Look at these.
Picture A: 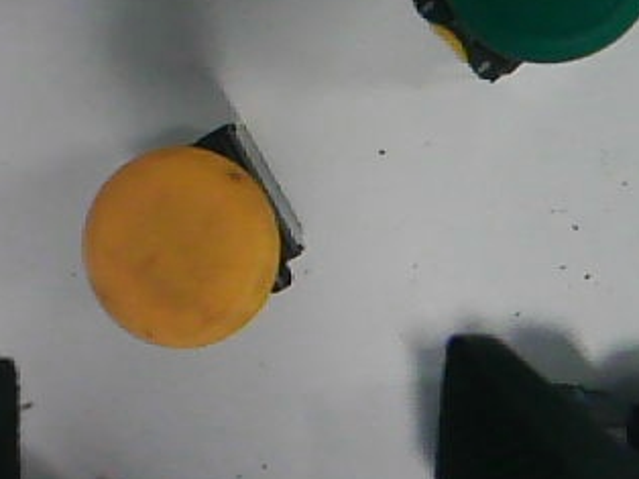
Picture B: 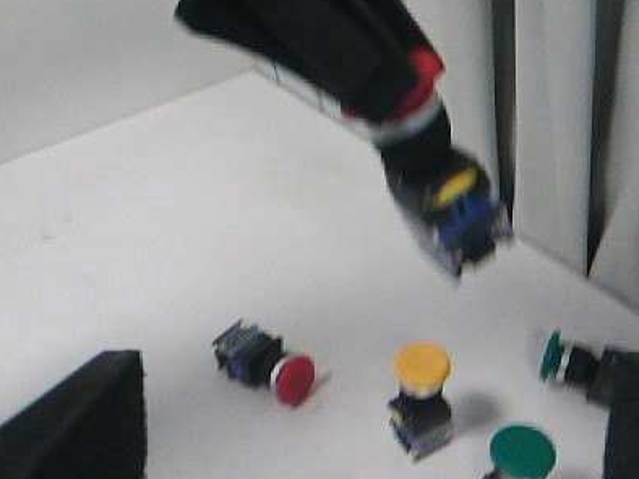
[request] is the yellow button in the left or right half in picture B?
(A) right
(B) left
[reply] A
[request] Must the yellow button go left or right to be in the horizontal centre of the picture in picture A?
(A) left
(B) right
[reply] B
